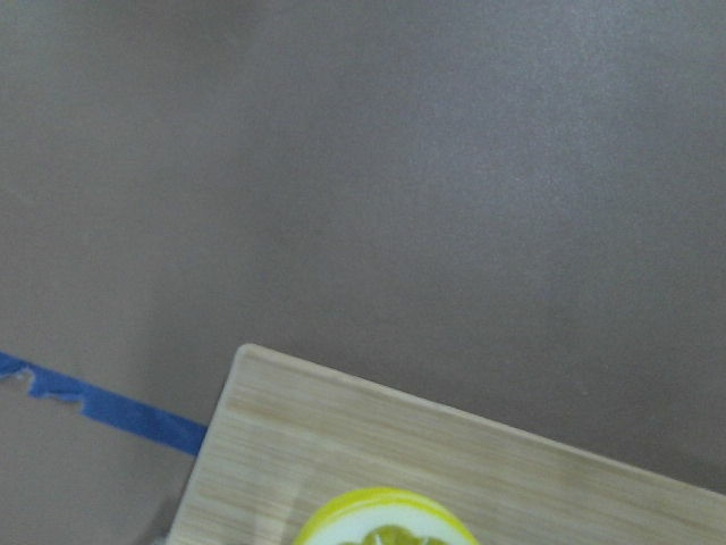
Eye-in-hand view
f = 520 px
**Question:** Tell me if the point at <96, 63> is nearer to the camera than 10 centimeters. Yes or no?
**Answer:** no

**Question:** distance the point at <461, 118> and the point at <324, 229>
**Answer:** approx. 6.9 centimeters

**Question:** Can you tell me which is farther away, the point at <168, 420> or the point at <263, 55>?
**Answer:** the point at <263, 55>

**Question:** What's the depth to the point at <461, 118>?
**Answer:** approx. 20.3 centimeters

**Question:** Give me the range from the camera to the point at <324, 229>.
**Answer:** approx. 19.2 centimeters

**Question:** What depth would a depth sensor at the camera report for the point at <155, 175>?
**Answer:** approx. 19.5 centimeters

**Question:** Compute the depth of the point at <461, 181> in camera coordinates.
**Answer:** approx. 19.8 centimeters

